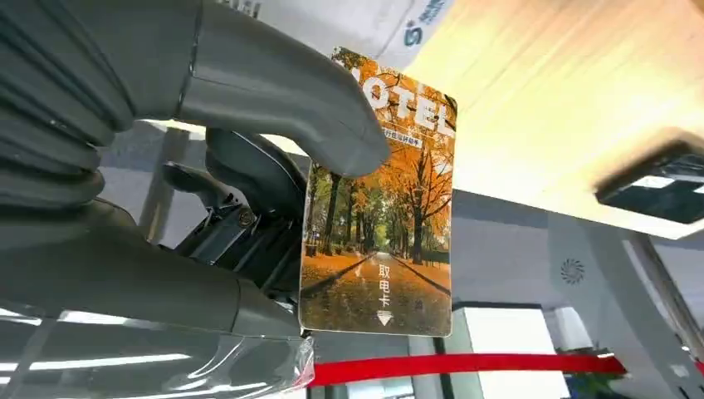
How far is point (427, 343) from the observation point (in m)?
3.600
